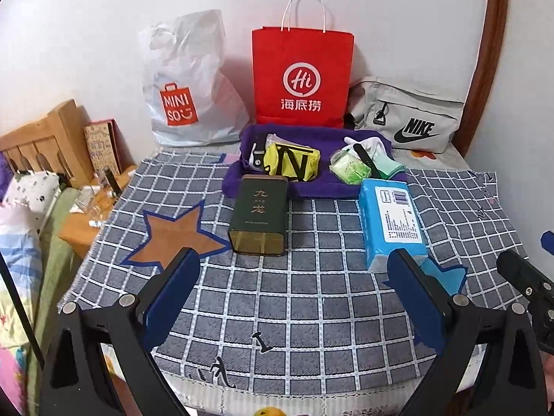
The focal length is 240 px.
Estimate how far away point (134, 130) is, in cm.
69.3
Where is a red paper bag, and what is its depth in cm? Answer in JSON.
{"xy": [301, 79], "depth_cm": 50.7}
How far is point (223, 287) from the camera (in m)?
0.30
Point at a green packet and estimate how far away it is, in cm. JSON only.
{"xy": [349, 171], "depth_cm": 46.5}
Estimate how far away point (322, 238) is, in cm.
37.9
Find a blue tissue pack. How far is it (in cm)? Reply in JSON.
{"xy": [393, 221], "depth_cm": 33.9}
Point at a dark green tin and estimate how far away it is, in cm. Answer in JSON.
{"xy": [259, 221], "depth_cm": 32.4}
